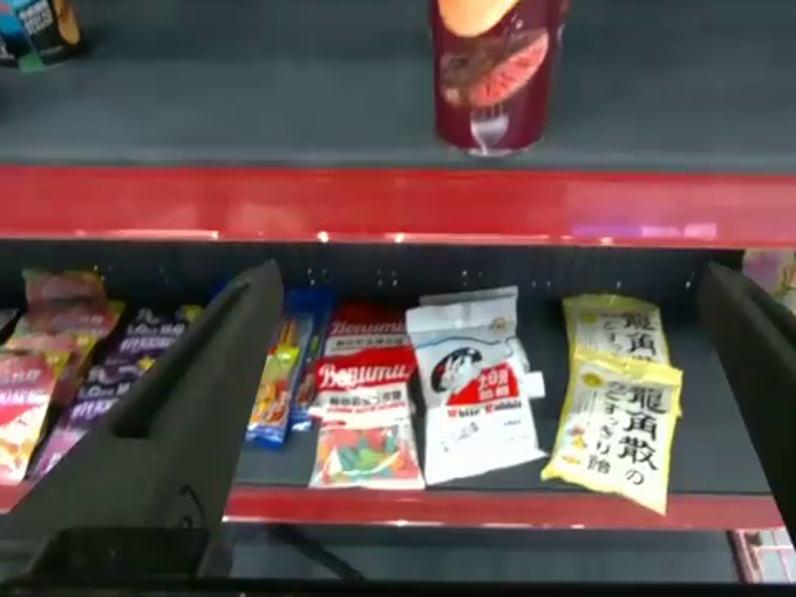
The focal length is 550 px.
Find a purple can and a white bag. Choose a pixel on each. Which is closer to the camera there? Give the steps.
Purple can: pixel (495, 67), depth ≈ 26.8 cm
White bag: pixel (473, 398), depth ≈ 64.0 cm
Compare the depths: 26.8 < 64.0
Closer: purple can
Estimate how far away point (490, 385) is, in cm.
64.9
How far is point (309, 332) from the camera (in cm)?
72.3
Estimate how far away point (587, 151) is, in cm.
30.0
